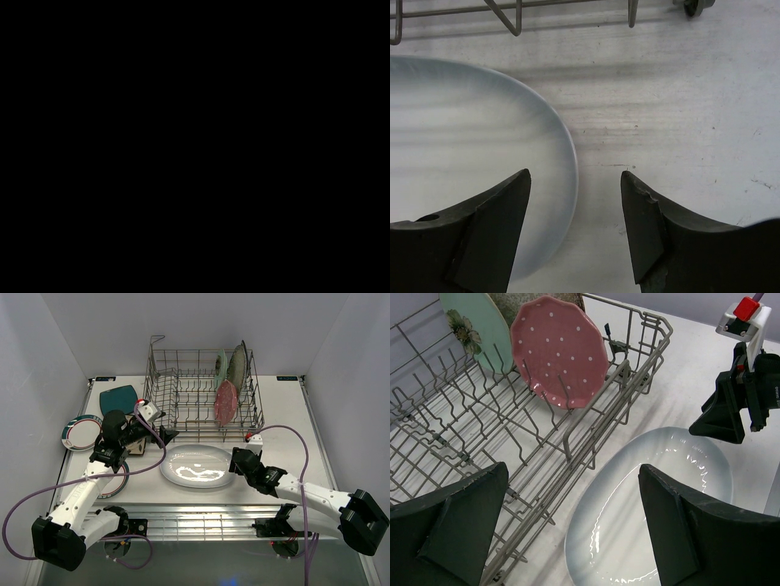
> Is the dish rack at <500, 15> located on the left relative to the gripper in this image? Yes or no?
Yes
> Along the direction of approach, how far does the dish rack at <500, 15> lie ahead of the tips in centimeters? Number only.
14.6
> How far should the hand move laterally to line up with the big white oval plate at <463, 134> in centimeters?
left by 10.8
